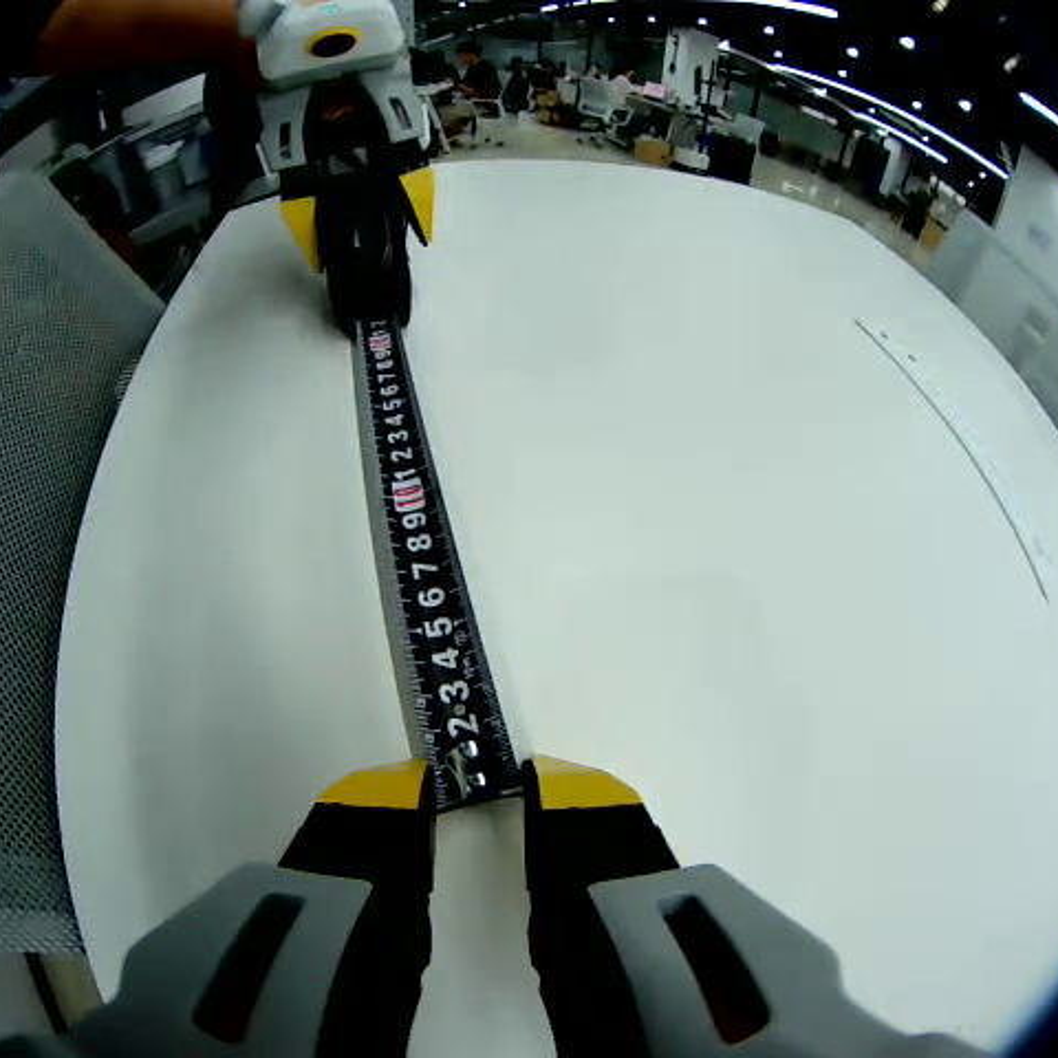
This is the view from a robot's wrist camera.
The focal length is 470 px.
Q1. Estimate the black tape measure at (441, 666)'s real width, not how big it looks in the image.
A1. About 2.5 cm

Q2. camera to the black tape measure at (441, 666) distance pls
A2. About 13.2 cm

